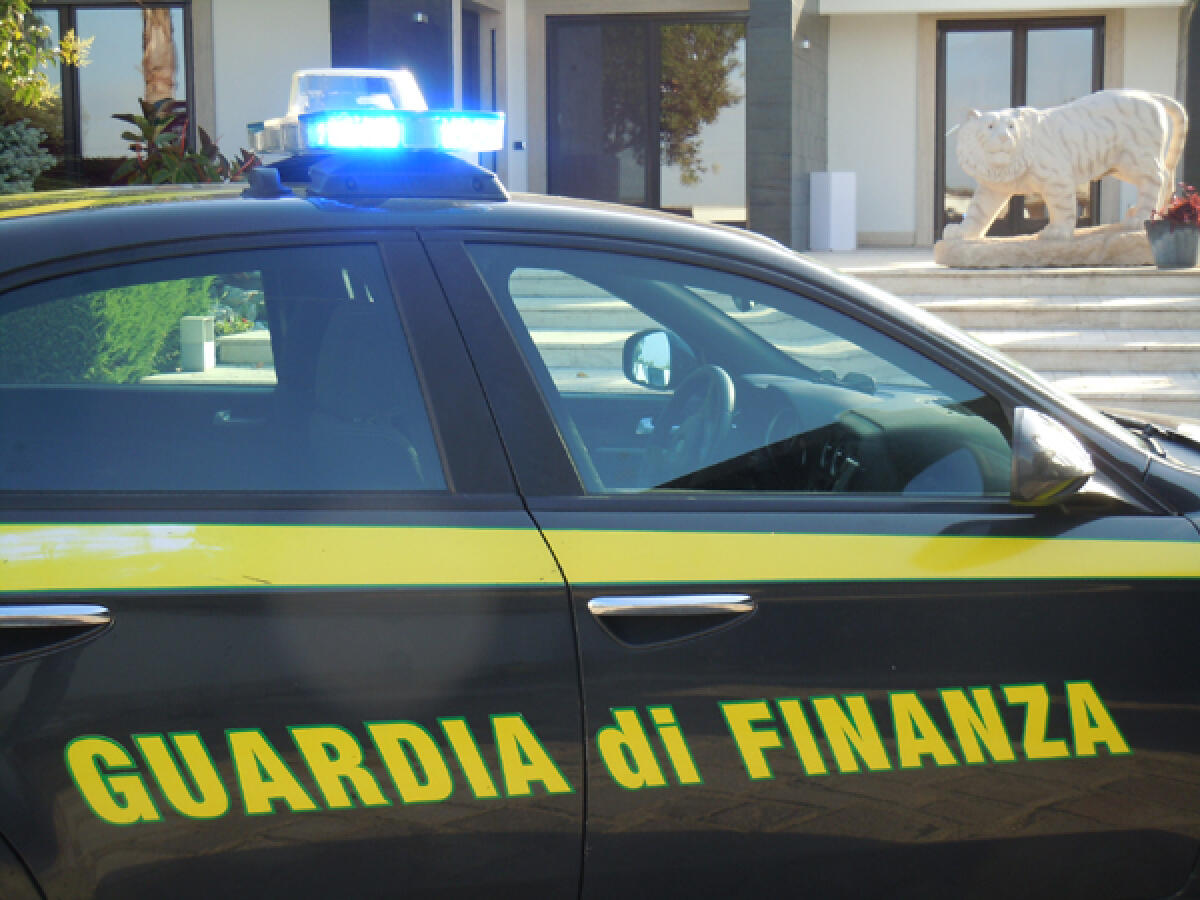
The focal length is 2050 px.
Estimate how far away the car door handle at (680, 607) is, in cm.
299.1
